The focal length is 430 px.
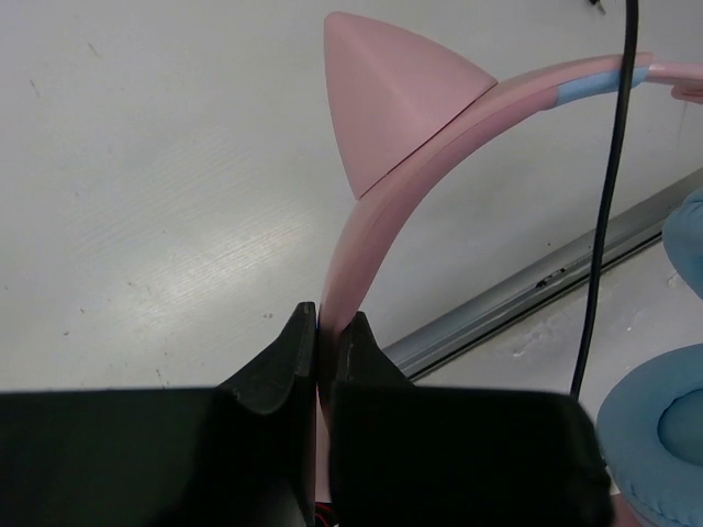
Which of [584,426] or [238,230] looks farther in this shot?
[238,230]

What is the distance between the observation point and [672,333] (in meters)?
0.44

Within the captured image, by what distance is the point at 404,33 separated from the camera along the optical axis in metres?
0.12

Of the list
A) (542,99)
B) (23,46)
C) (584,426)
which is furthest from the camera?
(23,46)

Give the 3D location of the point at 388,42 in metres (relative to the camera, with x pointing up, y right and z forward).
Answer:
(0.061, 0.010, 0.117)

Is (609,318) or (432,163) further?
(609,318)

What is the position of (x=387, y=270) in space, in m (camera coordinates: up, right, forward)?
(-0.003, 0.035, 0.423)

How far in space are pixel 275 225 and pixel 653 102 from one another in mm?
403

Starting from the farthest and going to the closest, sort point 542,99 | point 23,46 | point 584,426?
1. point 23,46
2. point 542,99
3. point 584,426

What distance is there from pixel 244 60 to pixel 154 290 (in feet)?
0.77

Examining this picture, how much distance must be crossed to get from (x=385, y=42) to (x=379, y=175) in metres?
0.04

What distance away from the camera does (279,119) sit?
1.346 feet

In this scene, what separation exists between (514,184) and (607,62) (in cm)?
34.0

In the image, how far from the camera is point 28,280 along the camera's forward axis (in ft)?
1.30

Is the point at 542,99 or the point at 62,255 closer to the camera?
the point at 542,99

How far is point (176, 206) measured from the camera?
0.41 meters

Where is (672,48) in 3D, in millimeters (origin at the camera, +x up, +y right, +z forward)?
(223, 328, 436)

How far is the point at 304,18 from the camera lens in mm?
409

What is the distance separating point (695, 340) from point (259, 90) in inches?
19.99

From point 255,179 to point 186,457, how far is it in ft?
1.30

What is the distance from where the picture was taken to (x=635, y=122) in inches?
17.17

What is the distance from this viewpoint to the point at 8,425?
36 mm

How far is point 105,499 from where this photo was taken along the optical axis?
0.110 feet
